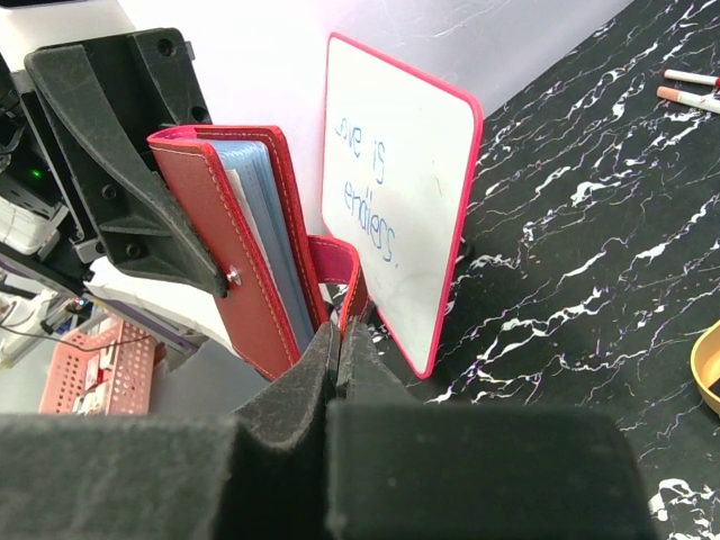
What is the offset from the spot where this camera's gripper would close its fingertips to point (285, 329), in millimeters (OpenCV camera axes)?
(-21, 2, 25)

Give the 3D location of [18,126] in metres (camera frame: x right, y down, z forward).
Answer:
(-0.210, -0.088, 0.301)

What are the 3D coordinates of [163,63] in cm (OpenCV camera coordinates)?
(-8.8, -9.3, 22.0)

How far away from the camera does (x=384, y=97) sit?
1.765 feet

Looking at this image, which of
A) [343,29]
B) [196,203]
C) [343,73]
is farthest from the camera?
[343,29]

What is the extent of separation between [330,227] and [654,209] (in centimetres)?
46.1

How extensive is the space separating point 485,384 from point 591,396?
4.23 inches

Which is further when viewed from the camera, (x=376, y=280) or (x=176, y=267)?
(x=376, y=280)

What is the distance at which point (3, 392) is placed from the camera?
4.049 ft

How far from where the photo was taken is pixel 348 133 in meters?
0.66

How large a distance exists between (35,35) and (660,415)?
1.616 feet

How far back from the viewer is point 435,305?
0.48 m

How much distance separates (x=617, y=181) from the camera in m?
0.57

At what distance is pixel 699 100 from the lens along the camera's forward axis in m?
0.56

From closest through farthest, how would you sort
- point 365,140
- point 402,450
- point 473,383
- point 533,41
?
point 402,450 < point 473,383 < point 365,140 < point 533,41

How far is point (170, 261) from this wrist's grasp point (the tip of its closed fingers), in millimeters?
114

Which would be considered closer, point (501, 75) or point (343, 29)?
point (343, 29)

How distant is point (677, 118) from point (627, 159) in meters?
0.07

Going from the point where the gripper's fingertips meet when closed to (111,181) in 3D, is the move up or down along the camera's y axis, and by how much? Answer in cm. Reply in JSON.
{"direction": "up", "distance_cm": 6.0}

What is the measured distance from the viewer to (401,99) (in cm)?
49.8

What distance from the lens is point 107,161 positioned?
7.90 inches

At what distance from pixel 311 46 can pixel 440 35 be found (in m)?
0.20

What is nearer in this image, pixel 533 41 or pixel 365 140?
pixel 365 140

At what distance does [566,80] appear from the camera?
0.72 meters

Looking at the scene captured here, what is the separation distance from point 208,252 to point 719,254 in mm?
477

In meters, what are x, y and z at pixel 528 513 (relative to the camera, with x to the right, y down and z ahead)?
(0.010, 0.015, 0.029)

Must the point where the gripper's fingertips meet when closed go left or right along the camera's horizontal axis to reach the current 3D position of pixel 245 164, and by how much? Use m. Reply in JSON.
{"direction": "left", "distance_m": 0.031}
